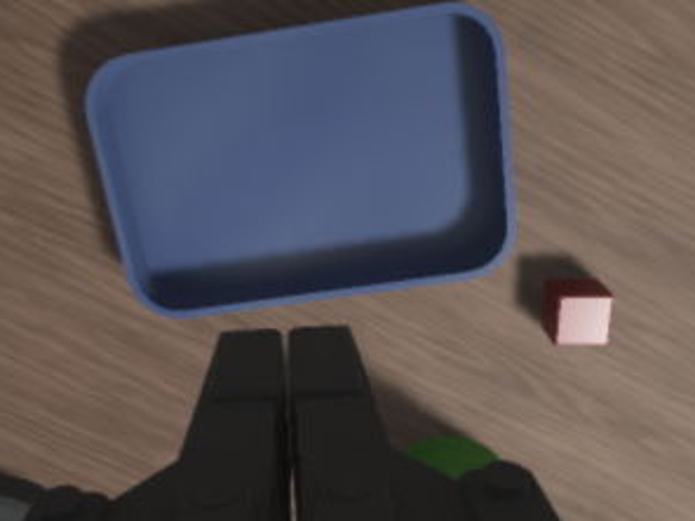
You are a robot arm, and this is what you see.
Q: the point at (x=599, y=447) or the point at (x=442, y=271) nearer to camera
Use a full sentence.
A: Out of the point at (x=599, y=447) and the point at (x=442, y=271), closest to the camera is the point at (x=442, y=271).
Q: Checking: how far is the block at (x=576, y=310) from my camera right now? Use a full sentence.
A: The block at (x=576, y=310) has a depth from the camera of 13.0 inches.
Q: How far is it from the tray at (x=308, y=160) over to the point at (x=85, y=416)? Use a full sentence.
A: The actual distance between the tray at (x=308, y=160) and the point at (x=85, y=416) is close to 6.8 inches.
Q: How far is the block at (x=576, y=310) away from the point at (x=689, y=437)? Reply in plain English.
A: Straight-line distance, the block at (x=576, y=310) to the point at (x=689, y=437): 4.3 inches.
